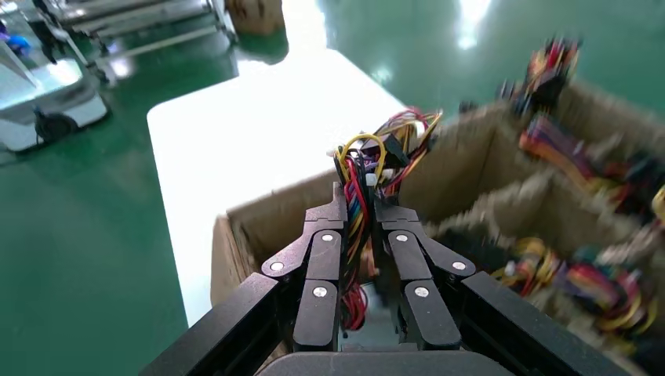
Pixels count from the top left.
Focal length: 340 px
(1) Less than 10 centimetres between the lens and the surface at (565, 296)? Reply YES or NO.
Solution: NO
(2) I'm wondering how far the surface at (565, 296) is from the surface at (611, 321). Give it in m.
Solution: 0.029
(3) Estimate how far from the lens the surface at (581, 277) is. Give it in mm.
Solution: 222
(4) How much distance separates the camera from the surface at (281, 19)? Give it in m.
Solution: 2.721
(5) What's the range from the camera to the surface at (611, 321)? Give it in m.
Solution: 0.220
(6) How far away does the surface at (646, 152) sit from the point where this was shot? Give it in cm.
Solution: 30.7
